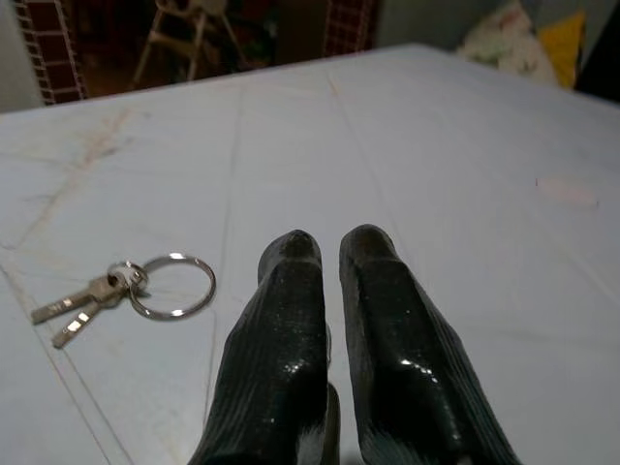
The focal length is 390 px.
### How far away from the viewer does the pale blue plastic table at column 455, row 127 sit?
A: 45.0 centimeters B: 80.3 centimeters
A

### How far away from the viewer does the surface at column 33, row 403 sit?
A: 7.8 centimeters B: 28.3 centimeters C: 14.9 centimeters
C

### How far away from the viewer does the surface at column 142, row 253 sit?
A: 22.1 centimeters B: 11.0 centimeters C: 15.6 centimeters D: 31.3 centimeters
A

### How far away from the viewer does the surface at column 306, row 140 sit?
A: 79.7 centimeters B: 37.0 centimeters
B

### How far away from the viewer does the surface at column 339, row 14 sit?
A: 59.6 centimeters B: 126.7 centimeters
B

### How far away from the viewer does the surface at column 142, row 293 sit?
A: 19.8 centimeters B: 84.1 centimeters C: 40.8 centimeters D: 9.6 centimeters
A

### distance the pale blue plastic table at column 455, row 127 and the surface at column 142, row 293
A: 23.8 centimeters B: 38.5 centimeters
B

### What's the depth of the surface at column 497, row 350 in this frame?
A: 10.3 centimeters B: 5.5 centimeters C: 36.5 centimeters D: 19.4 centimeters
D

